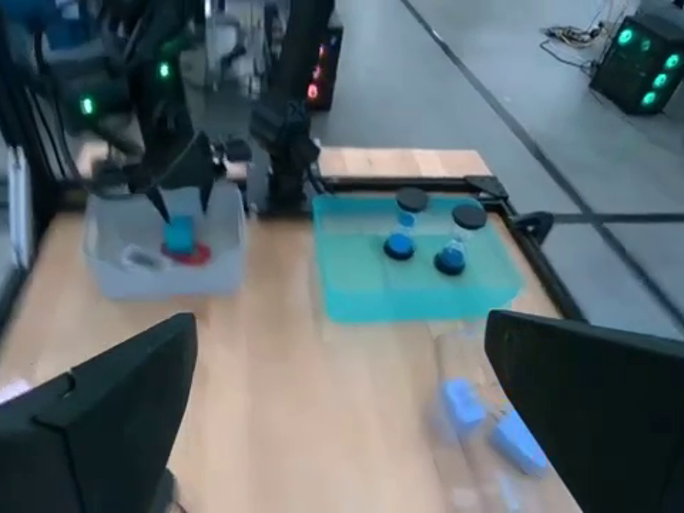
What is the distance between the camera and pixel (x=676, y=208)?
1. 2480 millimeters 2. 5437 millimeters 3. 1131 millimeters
1.
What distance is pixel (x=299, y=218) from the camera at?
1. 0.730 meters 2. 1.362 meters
1.
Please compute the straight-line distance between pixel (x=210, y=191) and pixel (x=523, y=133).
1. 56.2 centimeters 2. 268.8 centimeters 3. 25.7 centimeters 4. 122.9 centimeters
2.
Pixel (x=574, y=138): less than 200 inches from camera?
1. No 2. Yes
2.
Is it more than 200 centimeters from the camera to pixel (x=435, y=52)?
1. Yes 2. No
1.
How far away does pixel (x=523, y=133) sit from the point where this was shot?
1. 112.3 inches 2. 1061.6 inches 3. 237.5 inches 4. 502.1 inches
1.
